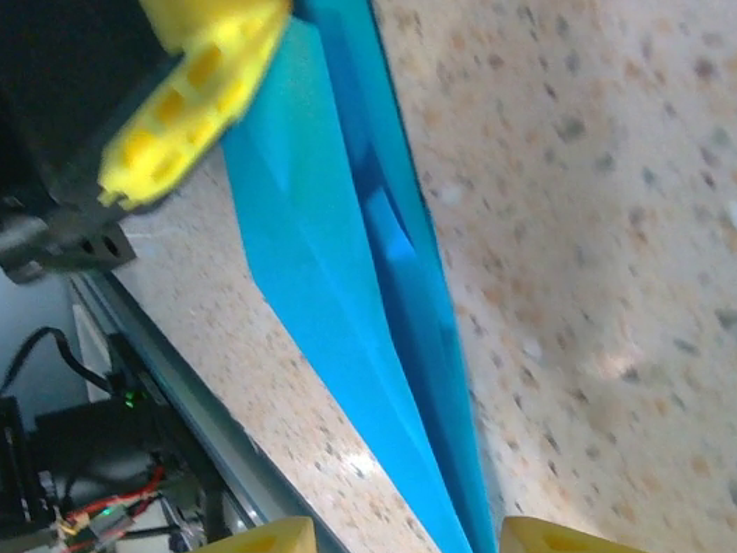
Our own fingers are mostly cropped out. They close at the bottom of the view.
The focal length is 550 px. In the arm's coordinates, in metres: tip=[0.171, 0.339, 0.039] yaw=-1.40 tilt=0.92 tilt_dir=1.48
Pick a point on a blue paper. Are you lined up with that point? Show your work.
Blue paper: pixel (336, 224)
Spot straight below the gripper: (524, 488)
Error right in the image: about -0.053 m
Error up in the image: about 0.052 m
Image right, in the arm's axes = (cos(yaw), sin(yaw)) = (cos(-1.40), sin(-1.40)) = (0.170, -0.985)
Image up, in the arm's axes = (-sin(yaw), cos(yaw)) = (0.985, 0.170)
Move = error right * image right + error up * image up = -0.053 * (0.170, -0.985) + 0.052 * (0.985, 0.170) = (0.042, 0.061) m
Target = tip + move = (0.171, 0.339) + (0.042, 0.061) = (0.213, 0.400) m
Length of the move = sqrt(0.042^2 + 0.061^2) = 0.074 m
Lined up (within 0.02 m)? 0.074 >= 0.02, so no
